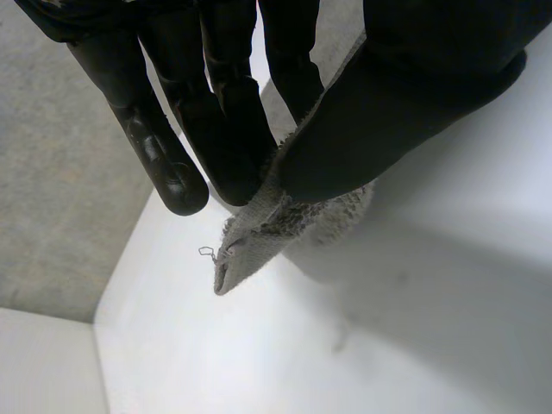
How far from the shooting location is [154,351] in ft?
1.303

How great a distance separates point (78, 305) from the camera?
2.140ft

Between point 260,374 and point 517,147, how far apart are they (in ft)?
0.727

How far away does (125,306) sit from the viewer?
542mm

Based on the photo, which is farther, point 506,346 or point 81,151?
point 81,151

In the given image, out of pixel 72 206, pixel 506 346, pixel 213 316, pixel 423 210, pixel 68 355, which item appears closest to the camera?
pixel 506 346

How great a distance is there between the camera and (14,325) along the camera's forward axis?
539 mm

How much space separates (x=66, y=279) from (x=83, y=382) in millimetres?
233

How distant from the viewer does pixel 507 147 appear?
191mm

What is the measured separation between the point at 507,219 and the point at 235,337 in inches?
8.64

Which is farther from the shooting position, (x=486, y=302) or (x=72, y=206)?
(x=72, y=206)

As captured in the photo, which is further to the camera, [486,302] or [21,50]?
[21,50]

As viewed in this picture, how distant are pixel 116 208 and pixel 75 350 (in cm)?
25.8

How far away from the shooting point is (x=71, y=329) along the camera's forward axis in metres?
0.605

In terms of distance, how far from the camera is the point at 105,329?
57.9 centimetres

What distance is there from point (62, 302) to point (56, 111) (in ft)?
1.151

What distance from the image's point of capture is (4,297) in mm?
587

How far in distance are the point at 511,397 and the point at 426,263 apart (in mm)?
72

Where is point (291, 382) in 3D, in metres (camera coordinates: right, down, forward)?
(0.010, 0.115, 0.224)

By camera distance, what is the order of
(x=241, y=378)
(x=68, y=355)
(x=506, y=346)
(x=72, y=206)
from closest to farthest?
(x=506, y=346) → (x=241, y=378) → (x=68, y=355) → (x=72, y=206)

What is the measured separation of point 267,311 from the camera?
269 millimetres

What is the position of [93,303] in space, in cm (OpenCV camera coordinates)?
(-36.2, 18.4, 66.4)

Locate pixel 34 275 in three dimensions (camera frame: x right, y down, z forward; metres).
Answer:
(-0.437, 0.118, 0.604)
